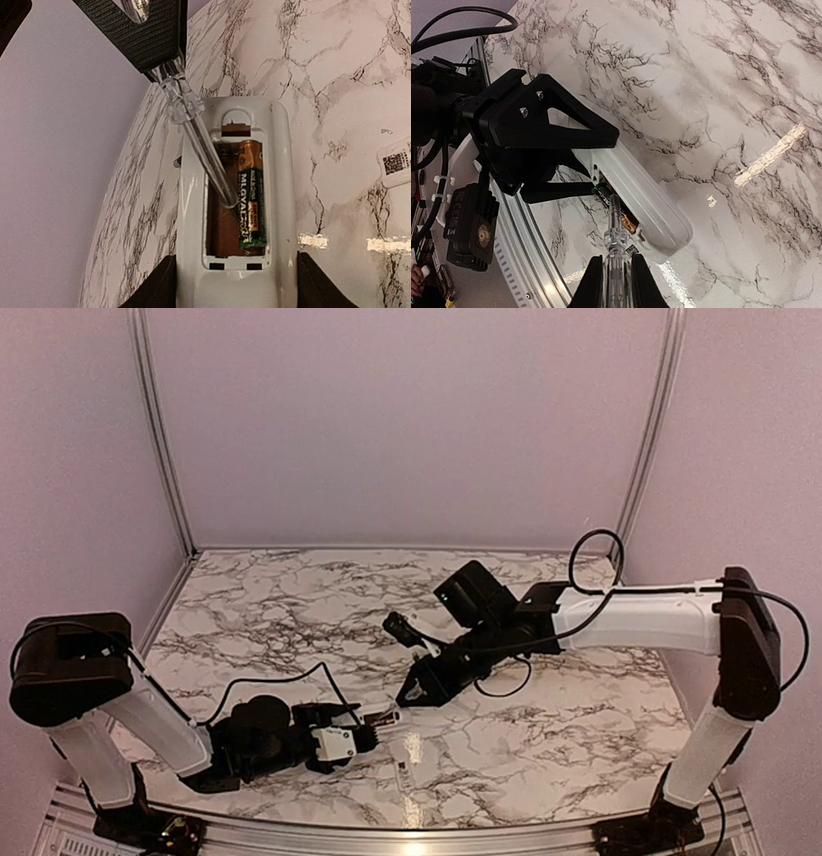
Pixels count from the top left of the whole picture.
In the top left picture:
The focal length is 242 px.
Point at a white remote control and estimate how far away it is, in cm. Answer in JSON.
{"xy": [282, 180], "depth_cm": 9.3}
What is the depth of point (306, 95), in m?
0.187
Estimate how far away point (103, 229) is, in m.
0.446
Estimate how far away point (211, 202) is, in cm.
9.1
